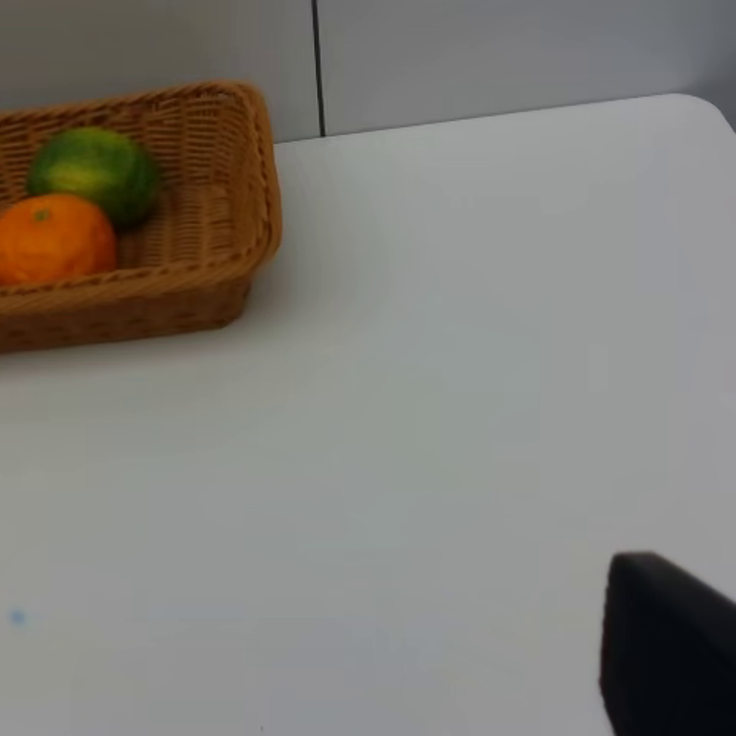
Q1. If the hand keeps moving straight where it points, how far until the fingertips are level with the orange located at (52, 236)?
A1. Looking down the gripper's axis, the fingertips are behind the orange located at (52, 236) by 411 millimeters.

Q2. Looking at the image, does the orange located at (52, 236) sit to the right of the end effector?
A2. No.

